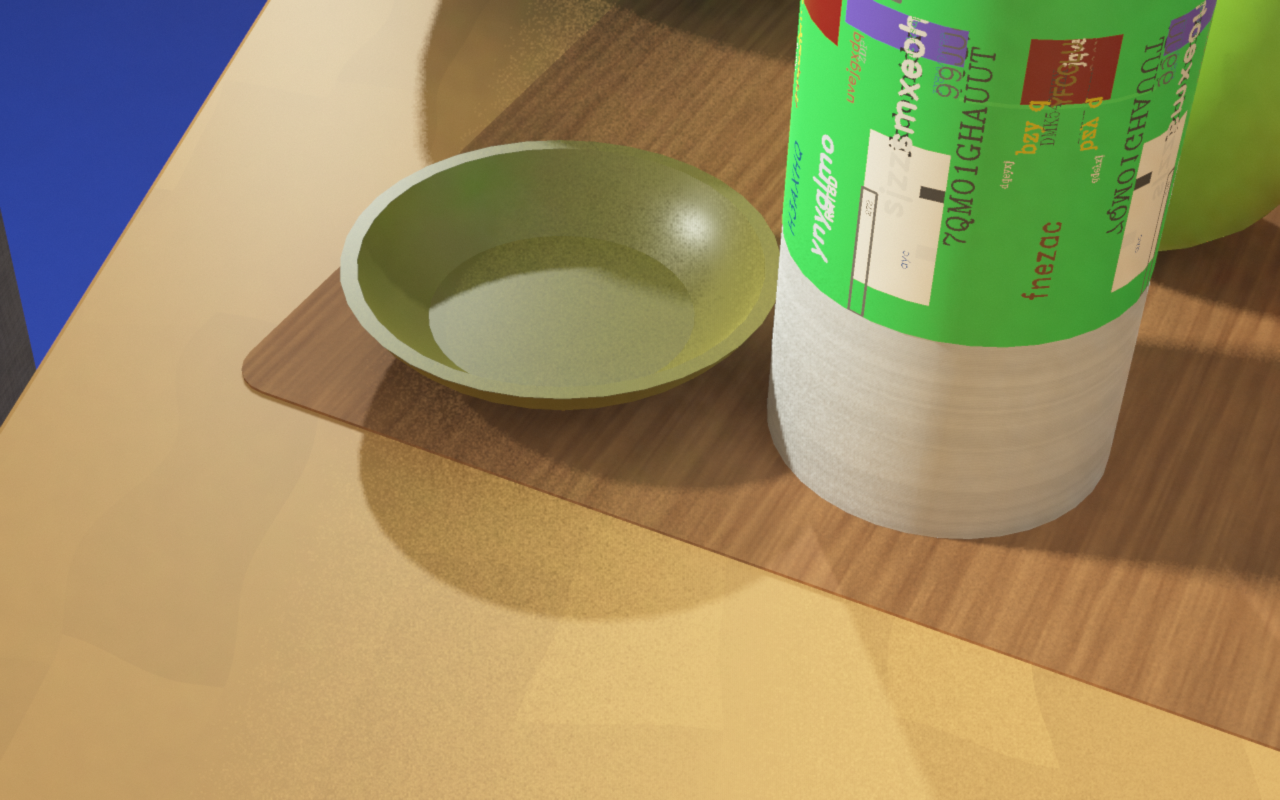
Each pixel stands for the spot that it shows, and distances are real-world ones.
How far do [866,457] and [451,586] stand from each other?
70 millimetres

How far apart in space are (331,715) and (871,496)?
0.309 ft

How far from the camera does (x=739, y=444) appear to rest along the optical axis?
338 mm

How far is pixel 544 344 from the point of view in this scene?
351mm

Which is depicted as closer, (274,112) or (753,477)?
(753,477)

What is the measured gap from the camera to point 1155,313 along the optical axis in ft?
1.213

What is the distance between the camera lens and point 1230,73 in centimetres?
34.1

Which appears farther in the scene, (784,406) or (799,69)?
(784,406)

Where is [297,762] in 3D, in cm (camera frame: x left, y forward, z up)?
(4.9, 28.2, -5.2)

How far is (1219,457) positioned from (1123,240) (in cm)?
6.5

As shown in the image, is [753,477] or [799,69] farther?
[753,477]

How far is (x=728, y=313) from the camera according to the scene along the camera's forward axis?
0.352 meters

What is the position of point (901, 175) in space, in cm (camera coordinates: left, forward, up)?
(-3.8, 28.1, 3.2)

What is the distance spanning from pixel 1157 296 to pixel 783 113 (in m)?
0.093

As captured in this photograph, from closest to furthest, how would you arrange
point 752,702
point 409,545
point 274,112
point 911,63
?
1. point 911,63
2. point 752,702
3. point 409,545
4. point 274,112

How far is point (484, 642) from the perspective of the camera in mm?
301

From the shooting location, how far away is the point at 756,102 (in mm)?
425

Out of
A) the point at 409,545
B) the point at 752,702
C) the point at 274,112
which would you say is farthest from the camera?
the point at 274,112

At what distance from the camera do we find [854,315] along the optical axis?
0.988ft

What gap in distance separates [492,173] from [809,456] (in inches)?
3.67

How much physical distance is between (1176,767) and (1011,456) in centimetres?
5.5

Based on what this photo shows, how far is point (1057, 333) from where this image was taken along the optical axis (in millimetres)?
296

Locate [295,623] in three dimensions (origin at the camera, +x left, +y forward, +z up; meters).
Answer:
(0.053, 0.303, -0.035)
